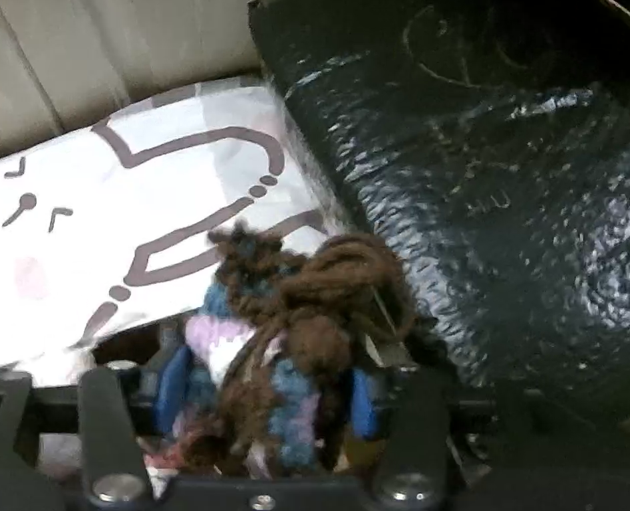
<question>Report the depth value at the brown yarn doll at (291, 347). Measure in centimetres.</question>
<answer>11.0</answer>
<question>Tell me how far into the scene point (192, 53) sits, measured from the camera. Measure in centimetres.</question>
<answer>38.5</answer>
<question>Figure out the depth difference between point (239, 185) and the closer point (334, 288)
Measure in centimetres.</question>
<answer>22.0</answer>
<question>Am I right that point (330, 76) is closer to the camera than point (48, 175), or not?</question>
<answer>Yes</answer>
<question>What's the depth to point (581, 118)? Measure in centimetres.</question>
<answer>23.5</answer>
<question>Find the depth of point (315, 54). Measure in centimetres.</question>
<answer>29.4</answer>
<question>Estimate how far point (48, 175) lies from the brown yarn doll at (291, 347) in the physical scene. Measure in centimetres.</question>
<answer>34.2</answer>
